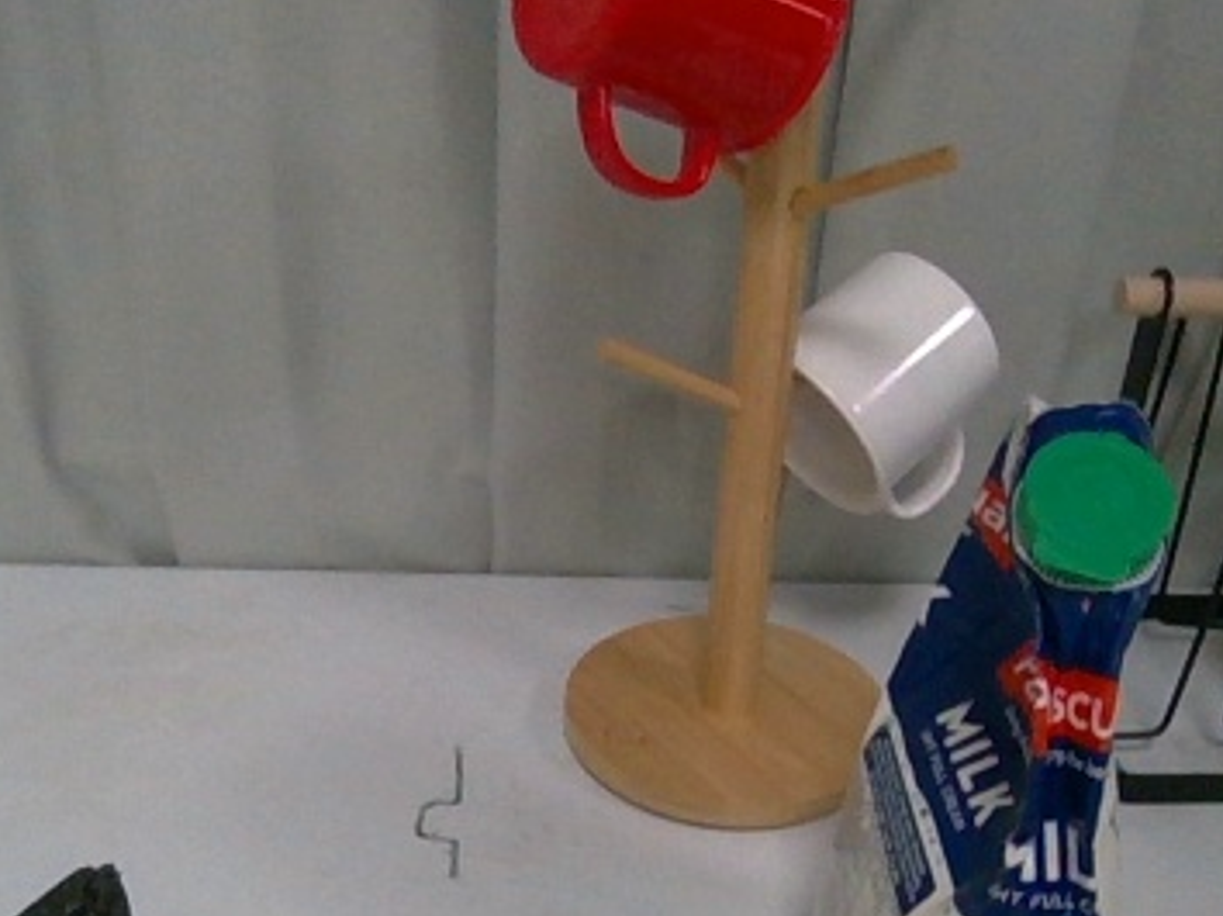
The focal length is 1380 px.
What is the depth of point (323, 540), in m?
0.626
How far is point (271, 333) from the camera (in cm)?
54.8
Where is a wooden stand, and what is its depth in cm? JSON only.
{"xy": [723, 717], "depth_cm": 52.5}
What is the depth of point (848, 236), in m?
0.517
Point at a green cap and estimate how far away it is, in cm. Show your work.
Position in the image: (1089, 509)
Endpoints: (1013, 509), (1176, 509)
Size in pixels = 1176 − 1013 = 163 px
True size ≈ 3.1 cm
Depth = focal length × true size ÷ size in pixels = 1380 × 3.1 ÷ 163 = 26.2 cm
